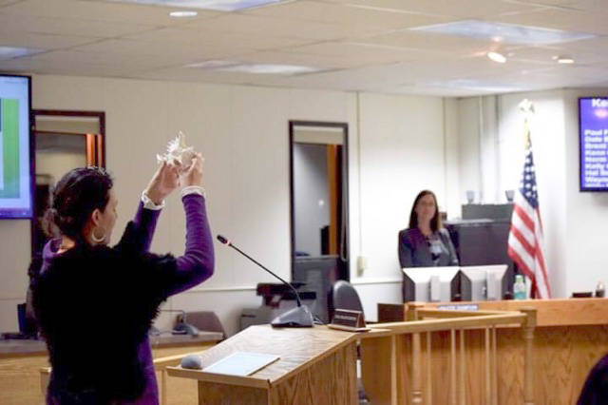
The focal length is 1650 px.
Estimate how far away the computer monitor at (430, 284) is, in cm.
1028.4
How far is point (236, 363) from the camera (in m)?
5.48
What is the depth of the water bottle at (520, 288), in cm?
1245.3
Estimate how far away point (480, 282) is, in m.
10.55
